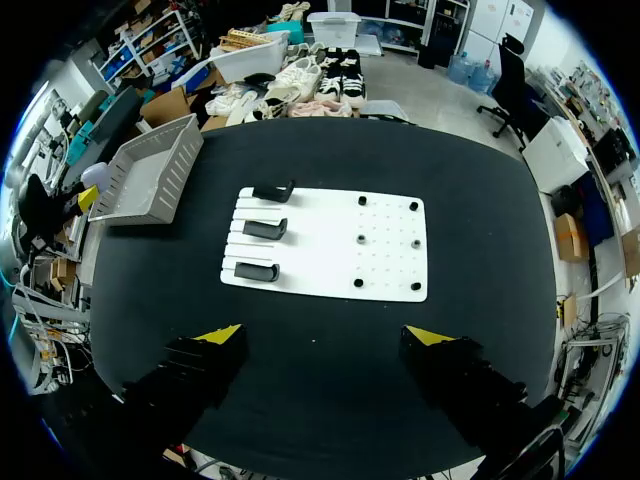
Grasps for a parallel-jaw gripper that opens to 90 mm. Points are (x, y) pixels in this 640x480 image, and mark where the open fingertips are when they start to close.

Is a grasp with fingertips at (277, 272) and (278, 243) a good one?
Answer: No

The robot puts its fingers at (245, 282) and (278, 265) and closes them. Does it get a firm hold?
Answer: No

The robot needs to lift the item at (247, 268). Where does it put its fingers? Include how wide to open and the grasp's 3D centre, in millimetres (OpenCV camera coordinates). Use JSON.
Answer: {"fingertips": [[259, 289], [263, 259]], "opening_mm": 41, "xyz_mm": [-85, 32, 279]}

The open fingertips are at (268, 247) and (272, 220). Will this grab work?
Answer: Yes

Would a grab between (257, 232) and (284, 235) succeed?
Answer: No

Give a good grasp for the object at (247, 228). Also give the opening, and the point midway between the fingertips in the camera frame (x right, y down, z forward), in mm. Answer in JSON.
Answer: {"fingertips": [[266, 247], [270, 219]], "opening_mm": 42, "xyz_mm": [-79, -25, 293]}

